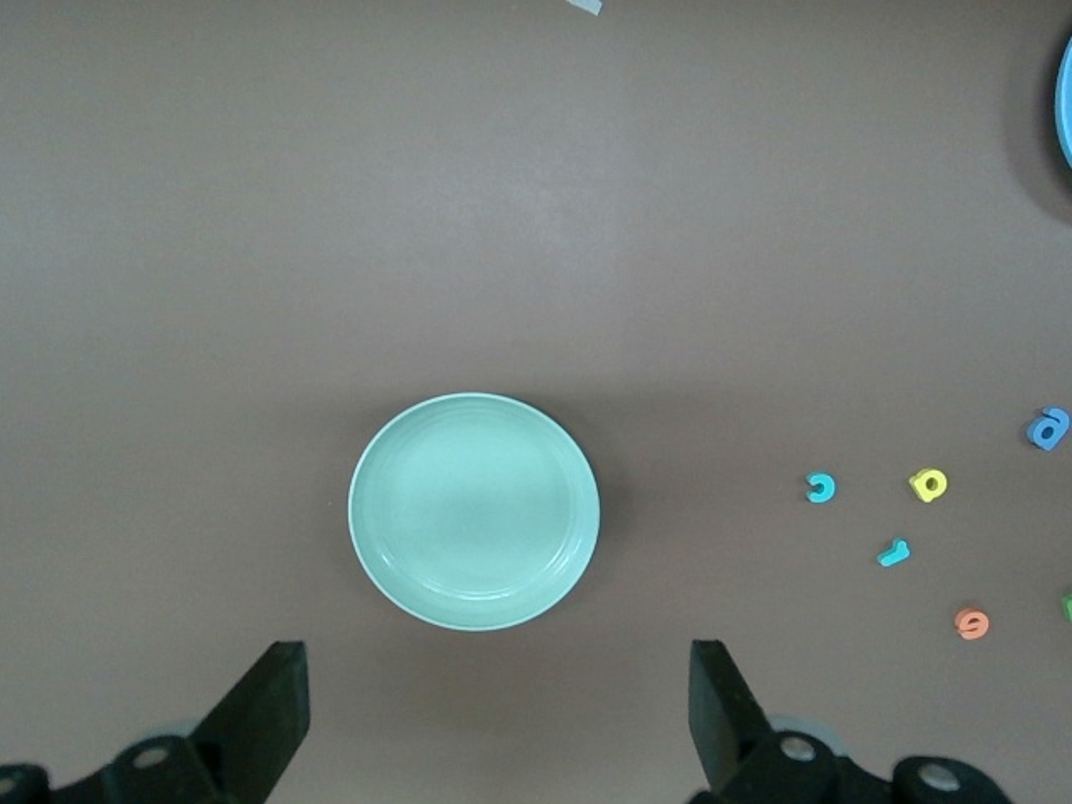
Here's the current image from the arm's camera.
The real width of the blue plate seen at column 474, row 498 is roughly 197 millimetres.
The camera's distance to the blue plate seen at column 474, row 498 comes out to 531 millimetres.
